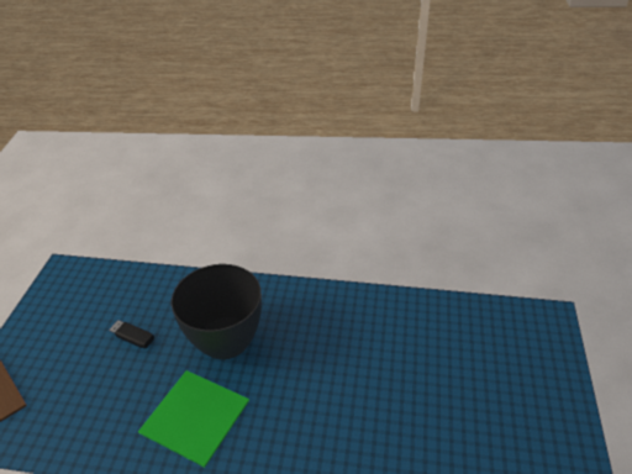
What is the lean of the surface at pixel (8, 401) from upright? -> 90 deg
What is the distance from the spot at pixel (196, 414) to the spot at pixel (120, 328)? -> 13.2cm
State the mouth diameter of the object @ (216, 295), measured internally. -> 8.2cm
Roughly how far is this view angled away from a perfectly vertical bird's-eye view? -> 47 deg
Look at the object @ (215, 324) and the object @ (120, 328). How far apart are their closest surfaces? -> 4.0cm
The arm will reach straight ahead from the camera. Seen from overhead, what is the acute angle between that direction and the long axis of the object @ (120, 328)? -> 62 deg
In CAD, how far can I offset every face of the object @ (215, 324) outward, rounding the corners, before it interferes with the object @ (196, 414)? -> 2.1cm
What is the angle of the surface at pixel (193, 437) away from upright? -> 90 deg
